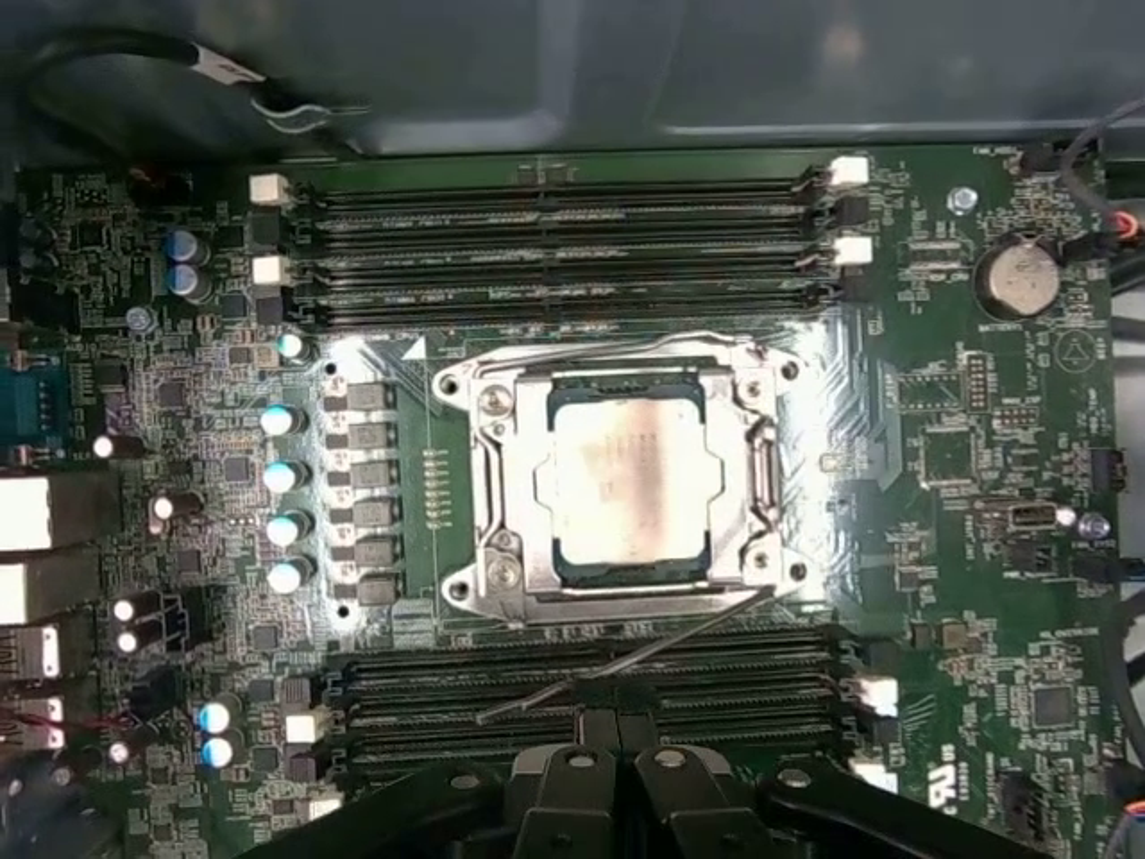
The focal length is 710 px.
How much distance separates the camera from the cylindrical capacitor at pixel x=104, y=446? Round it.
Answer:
7in
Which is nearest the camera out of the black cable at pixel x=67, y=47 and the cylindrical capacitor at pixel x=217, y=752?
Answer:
the black cable
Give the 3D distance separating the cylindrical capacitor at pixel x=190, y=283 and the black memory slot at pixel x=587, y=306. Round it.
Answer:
4in
